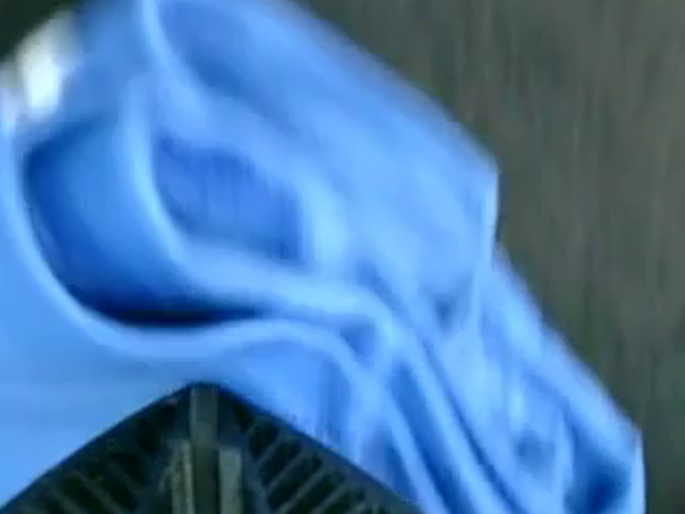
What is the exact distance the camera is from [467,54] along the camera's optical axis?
147 millimetres

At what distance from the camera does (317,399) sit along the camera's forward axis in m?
0.135

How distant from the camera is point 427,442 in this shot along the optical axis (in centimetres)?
13.9

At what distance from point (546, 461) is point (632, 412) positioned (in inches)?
0.67

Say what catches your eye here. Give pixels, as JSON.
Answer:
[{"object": "blue shirt", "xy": [281, 251]}]

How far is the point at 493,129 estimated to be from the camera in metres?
0.148

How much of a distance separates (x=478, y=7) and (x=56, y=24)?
0.065 metres

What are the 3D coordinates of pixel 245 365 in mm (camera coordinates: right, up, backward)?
(-13, -15, -131)

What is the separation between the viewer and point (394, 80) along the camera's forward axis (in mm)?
149

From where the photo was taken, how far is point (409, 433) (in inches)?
5.49

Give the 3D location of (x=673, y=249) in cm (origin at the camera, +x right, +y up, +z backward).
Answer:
(5.0, 0.1, -14.9)

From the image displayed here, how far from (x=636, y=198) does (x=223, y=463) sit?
2.95 inches

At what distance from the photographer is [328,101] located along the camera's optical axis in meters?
0.132

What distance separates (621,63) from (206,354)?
0.247 feet

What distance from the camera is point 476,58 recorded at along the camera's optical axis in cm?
14.7
